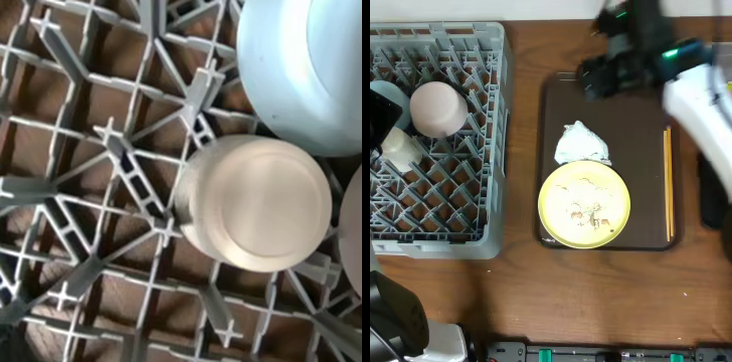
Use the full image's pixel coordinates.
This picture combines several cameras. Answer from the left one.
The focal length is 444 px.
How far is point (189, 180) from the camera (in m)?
0.218
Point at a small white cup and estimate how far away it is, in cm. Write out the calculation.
Location: (254, 203)
Edge pixels: (232, 264), (274, 139)
Size in pixels = sqrt((274 - 232)^2 + (264 - 139)^2) = 132 px
Real size ≈ 5.6 cm
Distance = focal length * real size / size in pixels = 444 * 5.6 / 132 = 18.8 cm
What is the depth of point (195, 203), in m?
0.191
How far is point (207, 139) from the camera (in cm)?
28.1
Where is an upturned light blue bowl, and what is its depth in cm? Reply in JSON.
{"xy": [350, 38], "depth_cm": 20.1}
